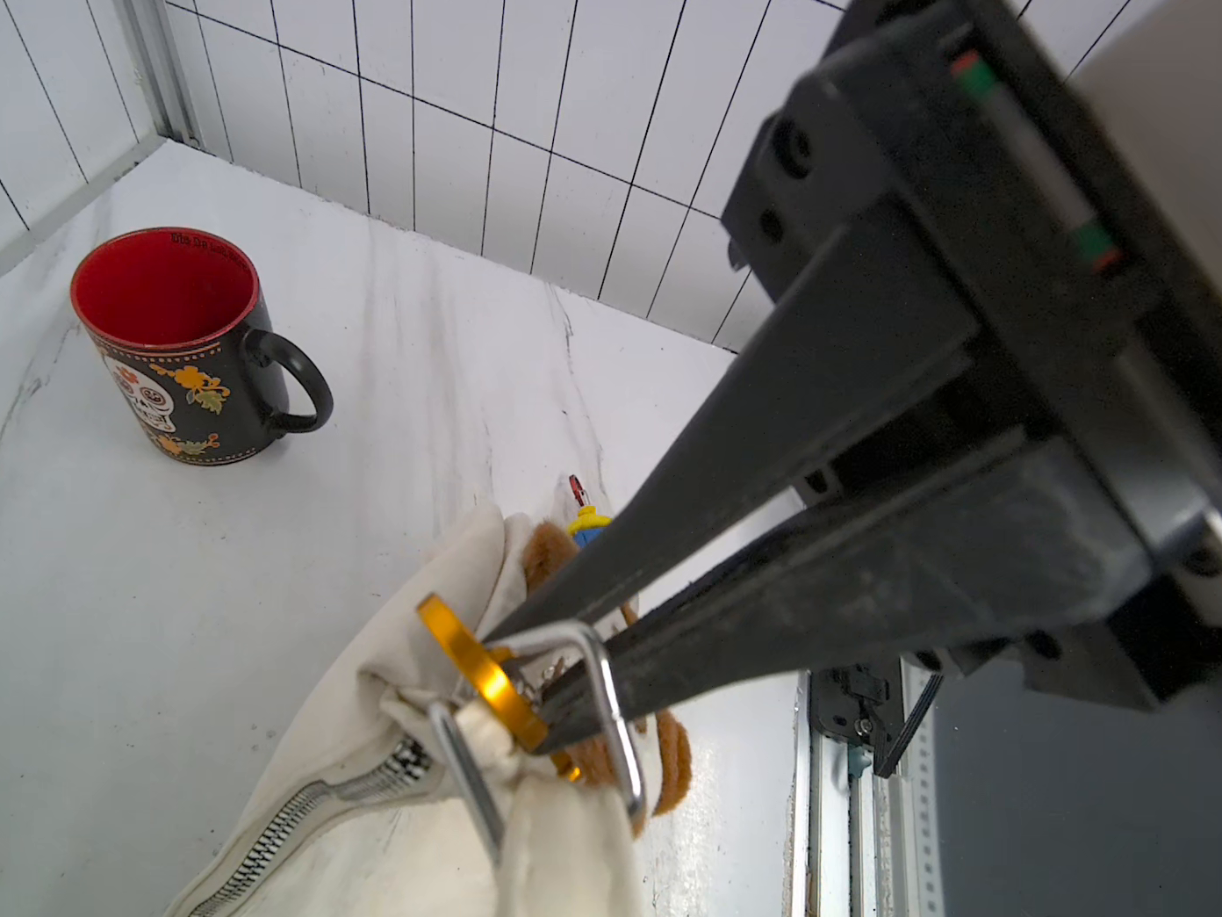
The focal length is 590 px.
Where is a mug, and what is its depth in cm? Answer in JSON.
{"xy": [167, 299], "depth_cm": 39.1}
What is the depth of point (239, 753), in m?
0.344
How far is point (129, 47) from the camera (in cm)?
56.1
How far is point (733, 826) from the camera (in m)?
0.387
